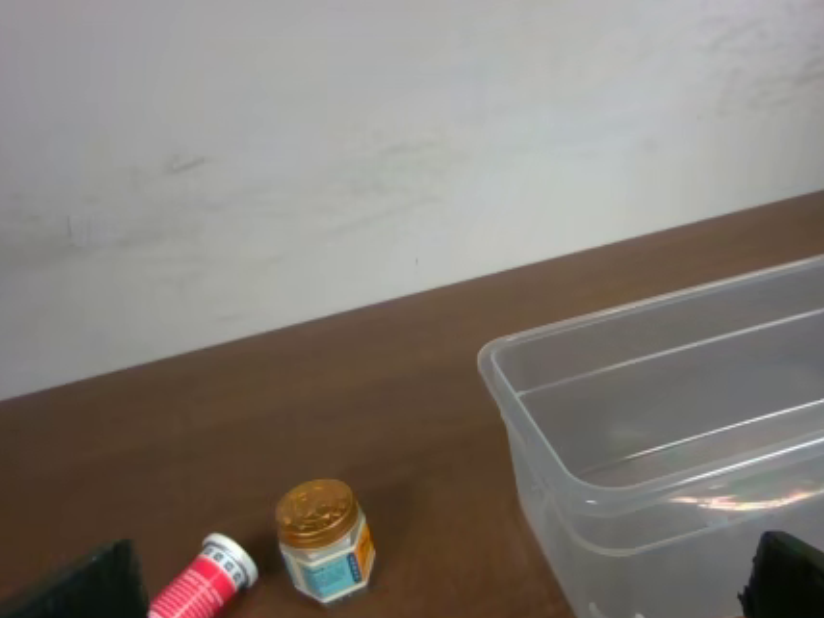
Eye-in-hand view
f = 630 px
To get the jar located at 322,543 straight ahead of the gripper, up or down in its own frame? down
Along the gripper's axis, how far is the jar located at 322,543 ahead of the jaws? approximately 15.2 cm
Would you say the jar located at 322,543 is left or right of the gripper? left
